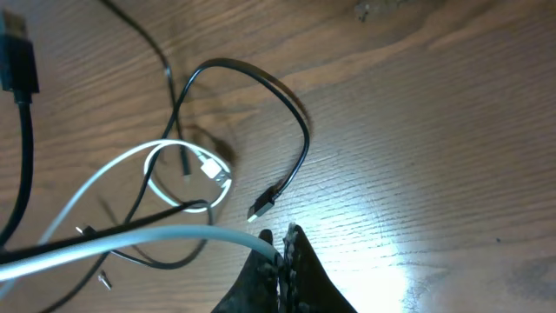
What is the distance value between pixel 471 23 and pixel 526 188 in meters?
0.128

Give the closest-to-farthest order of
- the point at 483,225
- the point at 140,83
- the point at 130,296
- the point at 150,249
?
the point at 483,225
the point at 140,83
the point at 150,249
the point at 130,296

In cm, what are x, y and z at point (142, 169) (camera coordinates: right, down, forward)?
(-13.8, 1.5, 29.1)

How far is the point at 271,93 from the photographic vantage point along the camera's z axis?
0.240 metres

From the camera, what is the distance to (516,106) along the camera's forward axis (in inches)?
7.83

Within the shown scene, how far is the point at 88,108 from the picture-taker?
0.291m

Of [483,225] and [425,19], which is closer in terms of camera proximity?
[425,19]

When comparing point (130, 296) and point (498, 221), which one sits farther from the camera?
point (130, 296)

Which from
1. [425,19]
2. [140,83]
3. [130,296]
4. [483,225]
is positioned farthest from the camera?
[130,296]

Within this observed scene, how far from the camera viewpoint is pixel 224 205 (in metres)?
0.276

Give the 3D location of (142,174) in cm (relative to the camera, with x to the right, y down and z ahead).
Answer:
(-13.8, 2.0, 29.2)

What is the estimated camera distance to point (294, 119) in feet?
0.789

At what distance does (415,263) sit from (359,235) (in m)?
0.053

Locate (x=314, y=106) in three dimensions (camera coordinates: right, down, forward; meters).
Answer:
(0.033, -0.040, 0.234)

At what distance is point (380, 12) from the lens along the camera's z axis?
207 mm

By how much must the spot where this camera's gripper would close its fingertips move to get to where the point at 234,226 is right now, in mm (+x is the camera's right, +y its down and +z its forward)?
(-41, 36, 184)

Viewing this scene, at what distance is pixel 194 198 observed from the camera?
28.3 cm

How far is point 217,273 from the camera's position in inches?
11.70

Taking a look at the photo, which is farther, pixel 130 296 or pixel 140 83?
pixel 130 296

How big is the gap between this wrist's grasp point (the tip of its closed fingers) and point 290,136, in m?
0.159

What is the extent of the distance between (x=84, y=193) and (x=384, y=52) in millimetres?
340

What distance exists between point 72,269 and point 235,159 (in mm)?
276

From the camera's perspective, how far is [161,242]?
30.8cm

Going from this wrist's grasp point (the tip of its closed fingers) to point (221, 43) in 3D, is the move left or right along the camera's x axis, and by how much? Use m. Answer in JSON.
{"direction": "left", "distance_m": 0.046}

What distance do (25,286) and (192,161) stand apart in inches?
13.11

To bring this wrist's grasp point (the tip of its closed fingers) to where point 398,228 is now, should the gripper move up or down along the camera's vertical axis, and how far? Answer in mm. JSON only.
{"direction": "down", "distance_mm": 27}

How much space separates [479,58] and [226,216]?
247 mm
